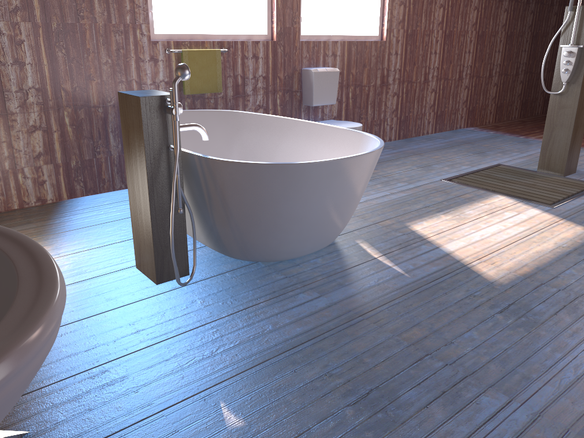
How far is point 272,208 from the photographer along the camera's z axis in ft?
8.44

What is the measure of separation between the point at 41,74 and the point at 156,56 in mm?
892

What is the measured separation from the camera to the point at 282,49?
4.90 m

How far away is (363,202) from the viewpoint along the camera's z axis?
3.99 meters

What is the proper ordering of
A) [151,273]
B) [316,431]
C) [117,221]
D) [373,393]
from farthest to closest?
1. [117,221]
2. [151,273]
3. [373,393]
4. [316,431]

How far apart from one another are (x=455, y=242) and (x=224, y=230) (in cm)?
148

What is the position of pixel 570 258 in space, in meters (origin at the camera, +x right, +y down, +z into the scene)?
(1.64, 0.23, 3.02)

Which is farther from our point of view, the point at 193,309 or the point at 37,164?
the point at 37,164

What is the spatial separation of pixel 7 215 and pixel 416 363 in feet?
9.98

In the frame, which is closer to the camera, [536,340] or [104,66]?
[536,340]

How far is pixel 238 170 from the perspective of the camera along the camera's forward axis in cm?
247

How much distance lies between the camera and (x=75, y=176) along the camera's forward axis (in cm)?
400

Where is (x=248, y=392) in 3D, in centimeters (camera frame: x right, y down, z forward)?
(-16, 63, 186)

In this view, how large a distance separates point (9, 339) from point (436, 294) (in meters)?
2.32

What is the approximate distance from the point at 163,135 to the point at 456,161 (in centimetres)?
369

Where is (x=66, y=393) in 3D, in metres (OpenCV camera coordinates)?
(-0.81, 0.63, 1.85)

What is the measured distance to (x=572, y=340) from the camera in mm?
2199

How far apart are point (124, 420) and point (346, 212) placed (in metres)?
1.61

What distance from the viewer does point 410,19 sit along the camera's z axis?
19.4 ft

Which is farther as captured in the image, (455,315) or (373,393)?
(455,315)

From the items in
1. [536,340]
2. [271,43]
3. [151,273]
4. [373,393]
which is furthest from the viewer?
[271,43]

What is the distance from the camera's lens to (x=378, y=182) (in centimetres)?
453

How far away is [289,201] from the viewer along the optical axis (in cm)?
256
